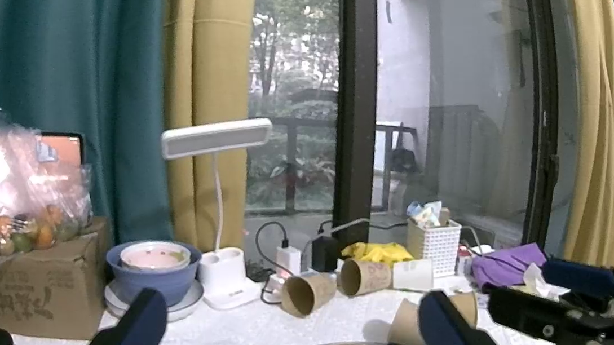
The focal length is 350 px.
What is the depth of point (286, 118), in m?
0.779
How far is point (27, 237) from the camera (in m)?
0.374
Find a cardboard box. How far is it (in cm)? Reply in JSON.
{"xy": [49, 293], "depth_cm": 37.9}
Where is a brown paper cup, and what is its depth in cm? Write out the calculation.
Location: (303, 293)
Opposite edges: (280, 299), (335, 292)
Span in the image = sqrt((335 - 280)^2 + (299 - 292)^2) = 55 px
True span ≈ 9.6 cm
Depth = focal length * true span / span in the image = 350 * 9.6 / 55 = 61.1 cm
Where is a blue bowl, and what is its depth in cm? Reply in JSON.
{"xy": [130, 281], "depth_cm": 48.3}
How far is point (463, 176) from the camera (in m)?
0.977
